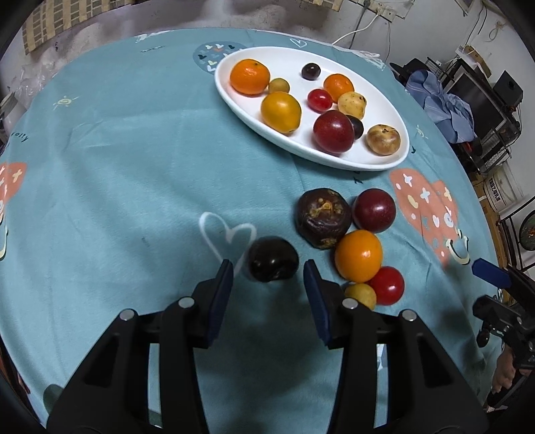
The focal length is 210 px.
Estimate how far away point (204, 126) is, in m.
0.179
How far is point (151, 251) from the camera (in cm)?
12.4
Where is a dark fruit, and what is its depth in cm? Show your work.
Location: (322, 213)
Edge pixels: (300, 197), (343, 235)
Size in the image = sqrt((343 - 300)^2 + (235 - 197)^2) = 57 px
Real size ≈ 4.2 cm
Depth = focal length * real size / size in the image = 210 * 4.2 / 57 = 15.5 cm
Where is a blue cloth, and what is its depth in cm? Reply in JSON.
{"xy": [145, 183], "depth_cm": 14.3}
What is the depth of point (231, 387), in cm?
9.6
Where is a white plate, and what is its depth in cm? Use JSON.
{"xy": [283, 62], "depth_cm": 25.4}
